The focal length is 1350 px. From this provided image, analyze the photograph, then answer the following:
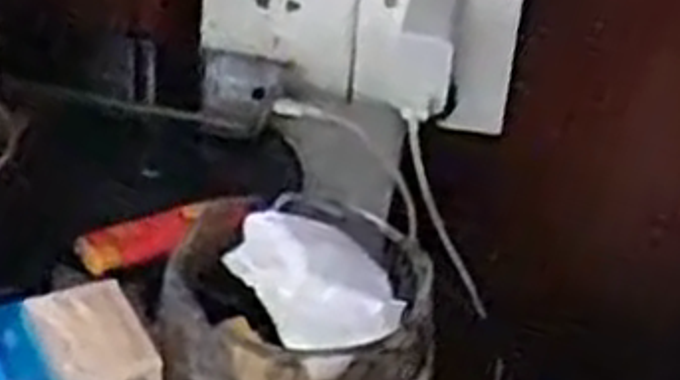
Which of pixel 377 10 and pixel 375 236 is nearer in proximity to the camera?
pixel 375 236

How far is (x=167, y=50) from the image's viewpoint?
77.2cm

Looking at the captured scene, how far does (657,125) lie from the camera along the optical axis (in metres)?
0.766

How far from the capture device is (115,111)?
0.694m

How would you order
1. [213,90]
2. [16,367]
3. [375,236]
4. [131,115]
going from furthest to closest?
[213,90] → [131,115] → [375,236] → [16,367]

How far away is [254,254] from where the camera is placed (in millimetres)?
570

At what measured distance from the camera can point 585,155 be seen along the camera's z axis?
2.586 feet

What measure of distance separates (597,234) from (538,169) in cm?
5.7

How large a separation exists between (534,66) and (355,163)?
11.8 cm

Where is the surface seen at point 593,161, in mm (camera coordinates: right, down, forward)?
(145, -16, 790)

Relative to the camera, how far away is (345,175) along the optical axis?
71.5 centimetres

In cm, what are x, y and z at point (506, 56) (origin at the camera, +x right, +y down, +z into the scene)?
(9.0, -7.2, 74.6)

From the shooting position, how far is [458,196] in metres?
0.817

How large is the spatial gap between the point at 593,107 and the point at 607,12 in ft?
0.221

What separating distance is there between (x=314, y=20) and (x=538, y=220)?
186 mm

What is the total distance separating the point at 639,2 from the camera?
2.324 ft

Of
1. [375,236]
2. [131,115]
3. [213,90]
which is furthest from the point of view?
[213,90]

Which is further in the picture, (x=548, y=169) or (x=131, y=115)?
(x=548, y=169)

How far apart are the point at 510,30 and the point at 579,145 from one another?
91mm

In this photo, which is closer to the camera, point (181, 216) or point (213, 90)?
point (181, 216)

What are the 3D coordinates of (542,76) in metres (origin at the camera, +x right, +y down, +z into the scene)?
(0.110, -0.062, 0.758)

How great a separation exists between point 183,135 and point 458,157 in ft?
0.597

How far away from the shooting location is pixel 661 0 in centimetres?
70.3
